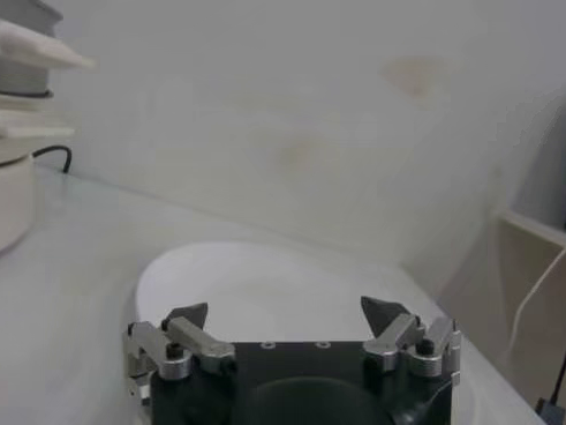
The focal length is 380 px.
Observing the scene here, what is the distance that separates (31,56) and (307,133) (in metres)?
0.45

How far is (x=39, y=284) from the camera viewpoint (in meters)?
0.32

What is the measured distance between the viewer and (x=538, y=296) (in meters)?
0.76

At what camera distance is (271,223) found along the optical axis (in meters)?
0.68

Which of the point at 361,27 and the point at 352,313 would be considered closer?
the point at 352,313

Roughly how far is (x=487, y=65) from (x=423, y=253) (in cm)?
34.2

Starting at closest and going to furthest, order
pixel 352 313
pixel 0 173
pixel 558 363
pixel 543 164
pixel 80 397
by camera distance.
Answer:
pixel 80 397, pixel 0 173, pixel 352 313, pixel 543 164, pixel 558 363

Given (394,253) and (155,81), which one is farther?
(394,253)

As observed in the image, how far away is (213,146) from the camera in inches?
24.92

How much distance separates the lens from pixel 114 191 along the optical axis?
61.2 centimetres

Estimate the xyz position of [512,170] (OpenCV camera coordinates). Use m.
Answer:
(0.418, -0.076, 0.705)

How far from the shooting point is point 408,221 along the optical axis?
706 mm

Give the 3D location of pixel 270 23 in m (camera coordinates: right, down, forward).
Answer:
(-0.021, -0.296, 0.600)

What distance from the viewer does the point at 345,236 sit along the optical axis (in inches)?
27.49

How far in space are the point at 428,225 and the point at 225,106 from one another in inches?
16.66

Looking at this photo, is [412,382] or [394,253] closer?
[412,382]

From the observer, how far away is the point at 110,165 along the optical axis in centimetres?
62.2

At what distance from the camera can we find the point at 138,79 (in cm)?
59.8

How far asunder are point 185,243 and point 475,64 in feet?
1.83

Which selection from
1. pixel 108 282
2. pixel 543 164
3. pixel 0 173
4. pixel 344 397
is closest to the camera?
pixel 344 397

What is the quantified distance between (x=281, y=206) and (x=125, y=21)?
15.24 inches

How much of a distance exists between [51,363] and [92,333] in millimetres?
41

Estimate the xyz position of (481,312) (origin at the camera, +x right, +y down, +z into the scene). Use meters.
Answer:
(0.396, 0.199, 0.766)
